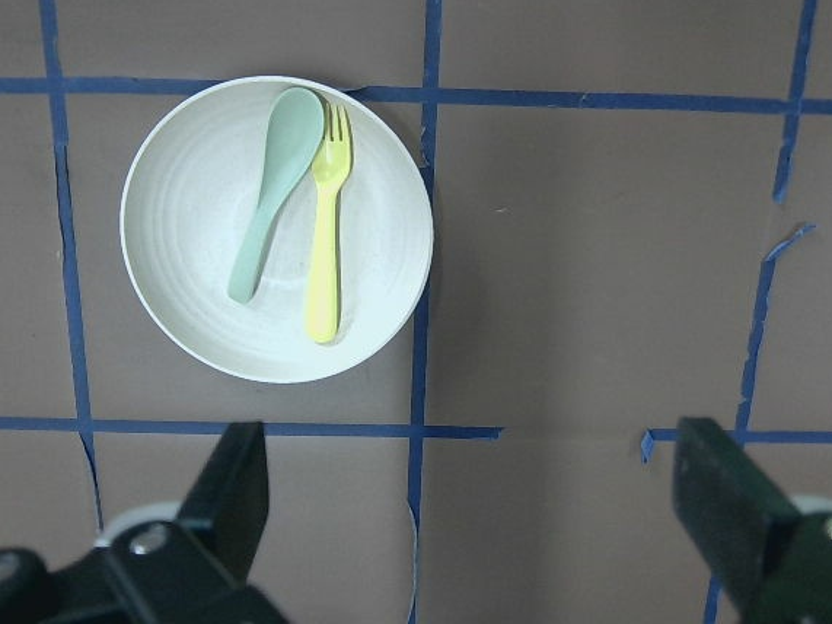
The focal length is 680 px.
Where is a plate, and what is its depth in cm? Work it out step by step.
Pixel: (195, 172)
Opposite edges: (120, 230), (432, 230)
Size in pixels = 432 - 120 = 312 px
True size ≈ 19.9 cm
Depth = focal length * true size / size in pixels = 680 * 19.9 / 312 = 43.4 cm
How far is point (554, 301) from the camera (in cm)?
47.7
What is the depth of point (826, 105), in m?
0.45
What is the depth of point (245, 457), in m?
0.13
